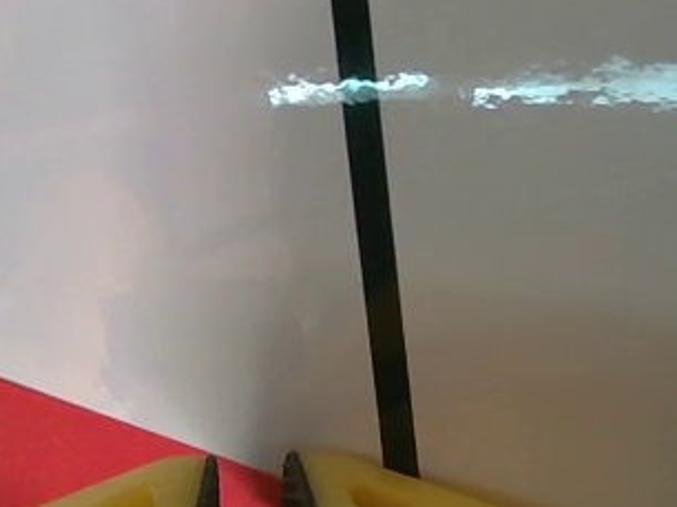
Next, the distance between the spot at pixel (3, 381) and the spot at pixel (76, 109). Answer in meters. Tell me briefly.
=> Around 0.048 meters, point to point.
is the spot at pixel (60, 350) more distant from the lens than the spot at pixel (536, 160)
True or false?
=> True.
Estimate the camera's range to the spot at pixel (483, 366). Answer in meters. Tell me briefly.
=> Roughly 0.079 meters.
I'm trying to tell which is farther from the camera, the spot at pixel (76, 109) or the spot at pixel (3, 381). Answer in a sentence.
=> The spot at pixel (3, 381) is farther.
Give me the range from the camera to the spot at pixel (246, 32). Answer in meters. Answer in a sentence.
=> I'd estimate 0.082 meters.
